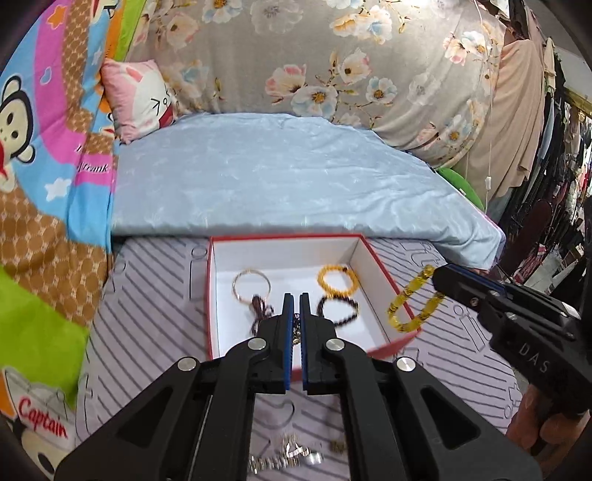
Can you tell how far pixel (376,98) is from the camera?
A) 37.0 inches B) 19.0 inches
A
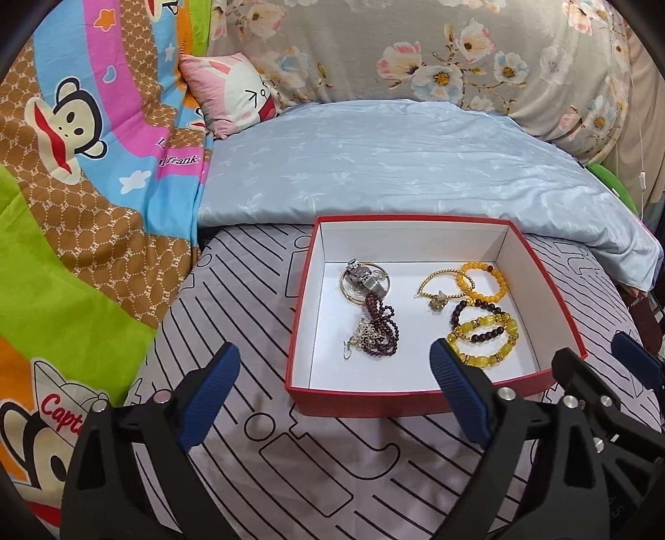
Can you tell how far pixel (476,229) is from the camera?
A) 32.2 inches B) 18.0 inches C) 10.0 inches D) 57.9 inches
C
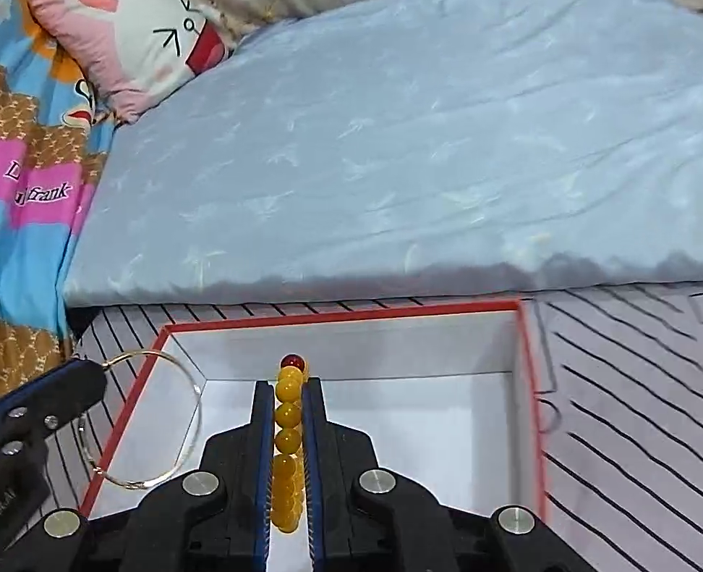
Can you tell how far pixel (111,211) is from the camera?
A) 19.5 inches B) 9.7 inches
A
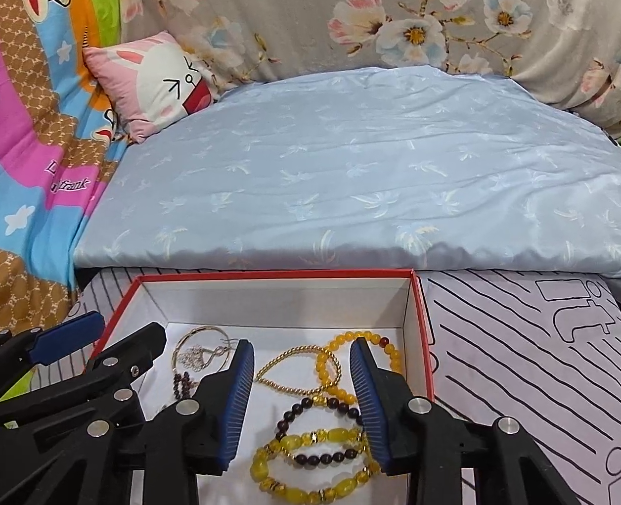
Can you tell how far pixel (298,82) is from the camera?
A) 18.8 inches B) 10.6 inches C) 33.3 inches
C
